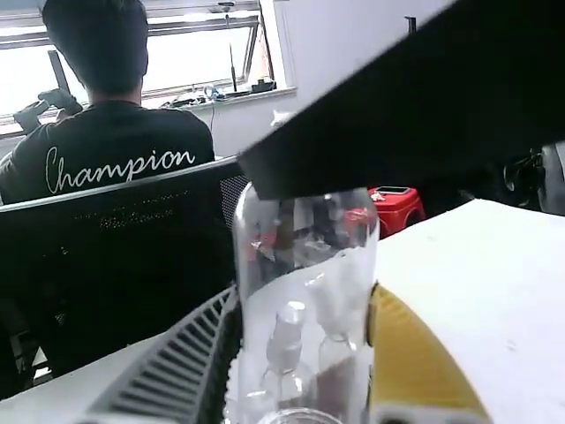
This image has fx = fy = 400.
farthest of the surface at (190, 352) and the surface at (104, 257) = surface at (104, 257)
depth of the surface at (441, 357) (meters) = 0.091
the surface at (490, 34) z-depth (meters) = 0.046
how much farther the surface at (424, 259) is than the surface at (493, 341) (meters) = 0.125
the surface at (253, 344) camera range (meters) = 0.117
